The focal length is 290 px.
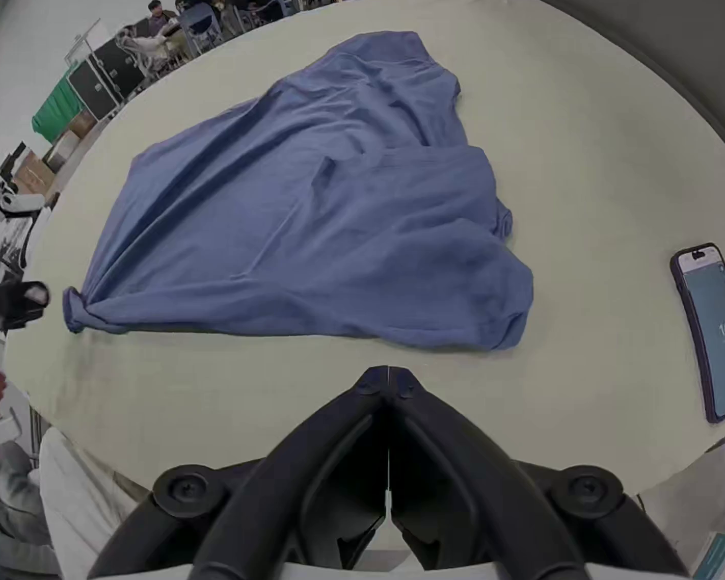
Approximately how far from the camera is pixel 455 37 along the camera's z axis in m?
0.404

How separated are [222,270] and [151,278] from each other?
0.133m

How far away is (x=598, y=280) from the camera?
0.619 feet

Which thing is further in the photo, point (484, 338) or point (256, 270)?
point (256, 270)

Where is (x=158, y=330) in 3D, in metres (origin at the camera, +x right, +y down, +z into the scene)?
(-0.236, 0.053, 0.285)

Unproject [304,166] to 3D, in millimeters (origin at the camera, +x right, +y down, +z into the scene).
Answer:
(-69, -140, 311)

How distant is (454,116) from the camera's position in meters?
0.295

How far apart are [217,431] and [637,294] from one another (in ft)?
1.258

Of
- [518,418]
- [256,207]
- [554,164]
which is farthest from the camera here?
[256,207]

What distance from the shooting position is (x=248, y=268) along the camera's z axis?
27.0cm

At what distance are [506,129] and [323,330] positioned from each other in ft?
0.977

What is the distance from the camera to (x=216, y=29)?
212.1 cm

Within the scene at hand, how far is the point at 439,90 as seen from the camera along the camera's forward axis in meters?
0.312

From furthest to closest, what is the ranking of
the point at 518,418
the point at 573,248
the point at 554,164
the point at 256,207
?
the point at 256,207
the point at 554,164
the point at 573,248
the point at 518,418

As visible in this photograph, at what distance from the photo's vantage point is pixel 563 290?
0.643ft

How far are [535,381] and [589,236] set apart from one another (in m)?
0.140

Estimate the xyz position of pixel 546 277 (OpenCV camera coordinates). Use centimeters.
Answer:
(14.8, -0.7, 20.4)

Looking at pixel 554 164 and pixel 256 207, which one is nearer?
pixel 554 164

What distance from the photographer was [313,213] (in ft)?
0.892

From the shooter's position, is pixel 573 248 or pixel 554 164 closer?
pixel 573 248

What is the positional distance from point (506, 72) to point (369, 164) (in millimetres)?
298

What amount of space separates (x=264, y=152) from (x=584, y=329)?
40.7 cm

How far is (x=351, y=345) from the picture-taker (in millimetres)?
228
